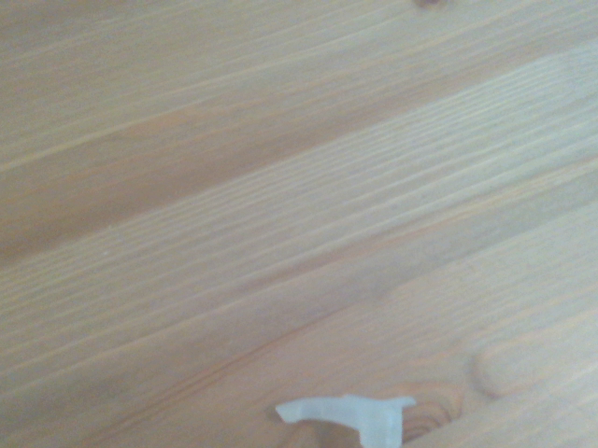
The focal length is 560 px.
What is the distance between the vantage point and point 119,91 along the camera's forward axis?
0.713ft

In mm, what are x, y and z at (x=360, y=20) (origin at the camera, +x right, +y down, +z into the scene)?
(26, -85, 229)

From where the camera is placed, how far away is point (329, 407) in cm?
18.5

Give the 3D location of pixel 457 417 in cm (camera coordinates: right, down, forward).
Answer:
(5.2, 6.1, 18.5)

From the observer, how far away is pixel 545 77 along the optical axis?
22.4cm

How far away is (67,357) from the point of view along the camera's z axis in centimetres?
18.7

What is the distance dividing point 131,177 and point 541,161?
0.152m

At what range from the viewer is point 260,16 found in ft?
0.750

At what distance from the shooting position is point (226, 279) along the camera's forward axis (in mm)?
197

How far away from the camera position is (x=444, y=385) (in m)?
0.188

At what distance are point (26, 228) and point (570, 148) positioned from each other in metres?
0.201

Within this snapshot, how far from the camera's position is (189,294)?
195mm

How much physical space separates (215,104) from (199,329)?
0.086m

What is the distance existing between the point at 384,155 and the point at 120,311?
11.0cm

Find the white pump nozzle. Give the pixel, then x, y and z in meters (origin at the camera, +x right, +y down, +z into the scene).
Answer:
[349,416], at (0.017, 0.060, 0.184)
